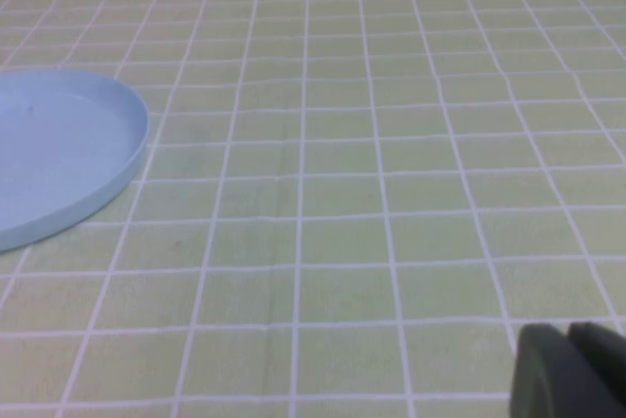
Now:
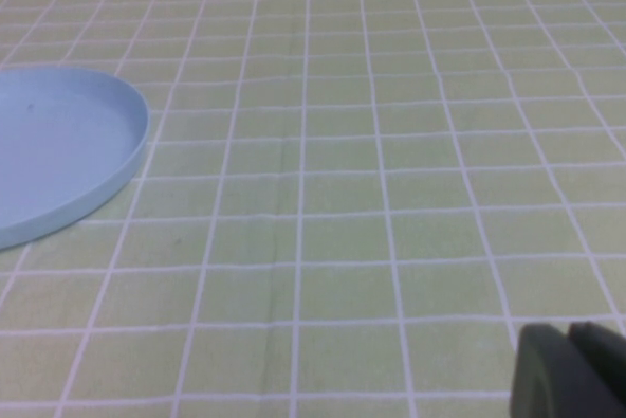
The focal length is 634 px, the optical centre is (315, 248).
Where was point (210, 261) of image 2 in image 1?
[210, 264]
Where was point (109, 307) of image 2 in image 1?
[109, 309]
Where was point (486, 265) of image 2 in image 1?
[485, 267]
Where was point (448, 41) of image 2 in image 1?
[447, 44]
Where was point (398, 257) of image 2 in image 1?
[397, 259]
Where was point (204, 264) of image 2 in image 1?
[204, 266]
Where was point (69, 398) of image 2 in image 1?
[69, 400]
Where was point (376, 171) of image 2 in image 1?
[376, 174]
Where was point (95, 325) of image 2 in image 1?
[95, 327]
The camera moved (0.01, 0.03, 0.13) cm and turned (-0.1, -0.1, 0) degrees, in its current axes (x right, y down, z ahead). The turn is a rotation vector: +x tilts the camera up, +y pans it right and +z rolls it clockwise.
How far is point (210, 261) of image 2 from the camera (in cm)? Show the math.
In image 1: (210, 264)
Lens distortion: small
Without the rotation = (210, 264) rotated by (0.1, 0.1, 0) degrees = (211, 263)
Shift in y = 263 - 261 = 2 px, too small to triangulate
Estimated depth ≈ 31.9 cm
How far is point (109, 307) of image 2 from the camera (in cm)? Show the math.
In image 1: (109, 309)
Lens distortion: small
Without the rotation = (109, 309) rotated by (0.1, 0.1, 0) degrees = (110, 308)
Shift in x = 110 - 109 = 1 px, too small to triangulate
Estimated depth ≈ 29.7 cm
